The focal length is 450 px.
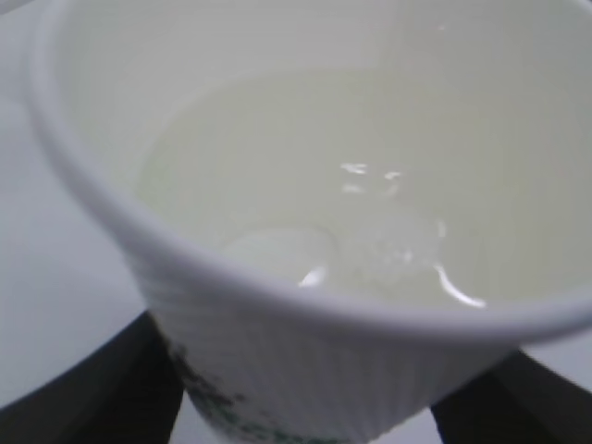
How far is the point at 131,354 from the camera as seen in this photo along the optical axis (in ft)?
0.272

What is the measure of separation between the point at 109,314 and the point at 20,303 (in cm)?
4.4

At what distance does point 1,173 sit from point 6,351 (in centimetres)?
13.1

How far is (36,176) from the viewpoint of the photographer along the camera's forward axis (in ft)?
0.937

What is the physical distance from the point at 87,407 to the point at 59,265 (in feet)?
0.639

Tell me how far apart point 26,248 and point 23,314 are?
0.043m

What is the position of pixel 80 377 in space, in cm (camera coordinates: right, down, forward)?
(-3.5, 2.8, 7.5)

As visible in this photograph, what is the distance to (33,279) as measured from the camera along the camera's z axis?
232mm

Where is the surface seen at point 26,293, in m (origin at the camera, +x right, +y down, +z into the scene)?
(-0.132, 0.042, 0.225)

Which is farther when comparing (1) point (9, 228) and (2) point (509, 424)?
(1) point (9, 228)

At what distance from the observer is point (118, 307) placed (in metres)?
0.222

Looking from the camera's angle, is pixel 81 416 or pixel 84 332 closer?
pixel 81 416

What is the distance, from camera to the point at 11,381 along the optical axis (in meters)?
0.194

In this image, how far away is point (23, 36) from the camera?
0.416 meters

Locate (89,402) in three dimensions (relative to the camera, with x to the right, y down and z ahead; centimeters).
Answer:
(-3.1, 2.9, 6.8)

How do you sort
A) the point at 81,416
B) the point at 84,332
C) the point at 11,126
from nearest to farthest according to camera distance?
the point at 81,416, the point at 84,332, the point at 11,126

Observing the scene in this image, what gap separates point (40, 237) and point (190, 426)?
0.454ft

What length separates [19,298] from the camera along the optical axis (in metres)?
0.224

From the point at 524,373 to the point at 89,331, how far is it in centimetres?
19.2

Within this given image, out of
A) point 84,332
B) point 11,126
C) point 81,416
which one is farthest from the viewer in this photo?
point 11,126

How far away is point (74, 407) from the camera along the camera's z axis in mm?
67

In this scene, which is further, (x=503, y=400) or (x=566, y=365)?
(x=566, y=365)

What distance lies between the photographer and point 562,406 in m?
0.069
